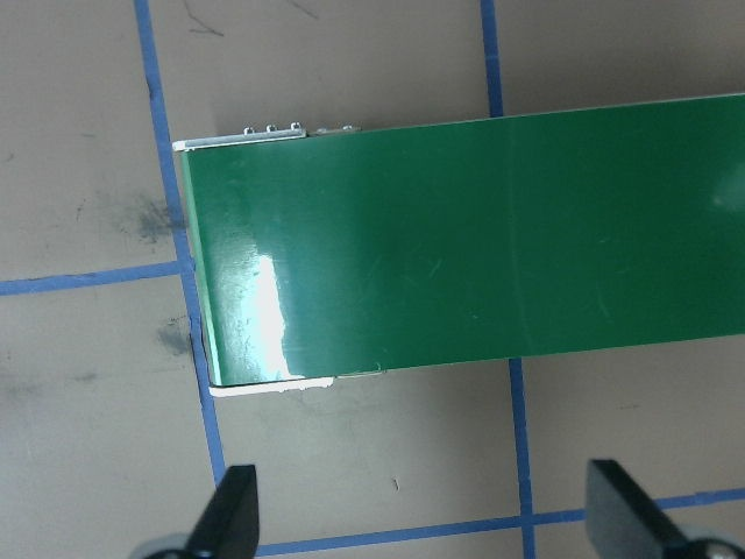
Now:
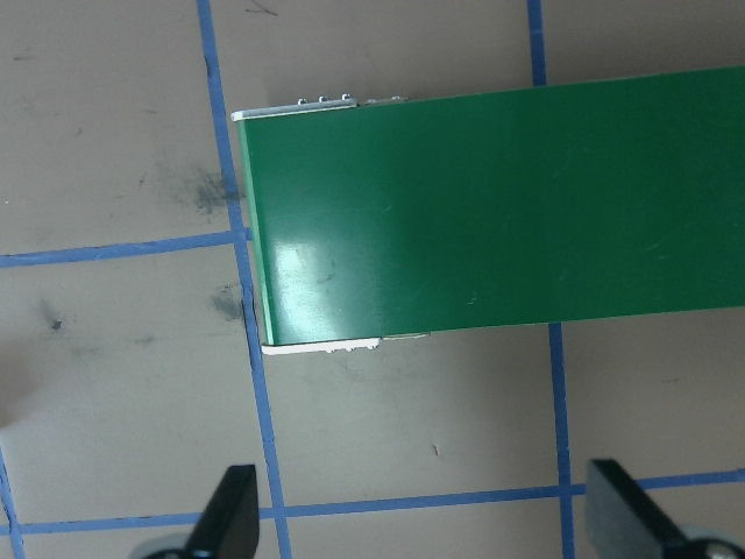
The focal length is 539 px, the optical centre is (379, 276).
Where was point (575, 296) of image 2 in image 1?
[534, 330]
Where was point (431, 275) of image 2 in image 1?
[387, 311]
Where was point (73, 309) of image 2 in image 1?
[7, 345]
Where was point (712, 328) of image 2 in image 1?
[670, 355]
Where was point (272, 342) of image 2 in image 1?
[221, 384]
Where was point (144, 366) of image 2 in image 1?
[86, 404]
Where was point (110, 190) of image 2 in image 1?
[45, 219]
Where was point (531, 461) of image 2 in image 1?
[493, 492]
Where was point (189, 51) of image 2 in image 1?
[129, 72]
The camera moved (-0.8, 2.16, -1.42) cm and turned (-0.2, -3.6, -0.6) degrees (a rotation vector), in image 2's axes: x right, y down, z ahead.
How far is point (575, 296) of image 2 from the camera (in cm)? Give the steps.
In image 1: (534, 330)
Lens distortion: small
Corrected for the turn = (534, 330) rotated by (0.2, 3.6, 0.6) degrees = (571, 331)
Disparity in y = 331 - 296 = 35 px
Pixels from centre = 331 - 276 = 55 px
Depth = (focal length * move down - pixels from centre * move ahead) / disparity = (539 * 2.16 - 55 * (-1.42)) / 35 = (1164.24 - (-78.1)) / 35 = 1242.34 / 35 = 35.5 cm
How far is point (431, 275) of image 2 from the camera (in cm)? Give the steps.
In image 1: (387, 311)
Lens distortion: small
Corrected for the turn = (387, 311) rotated by (0.2, 3.6, 0.6) degrees = (421, 309)
Disparity in y = 309 - 275 = 34 px
Pixels from centre = 309 - 276 = 33 px
Depth = (focal length * move down - pixels from centre * move ahead) / disparity = (539 * 2.16 - 33 * (-1.42)) / 34 = (1164.24 - (-46.86)) / 34 = 1211.1 / 34 = 35.6 cm
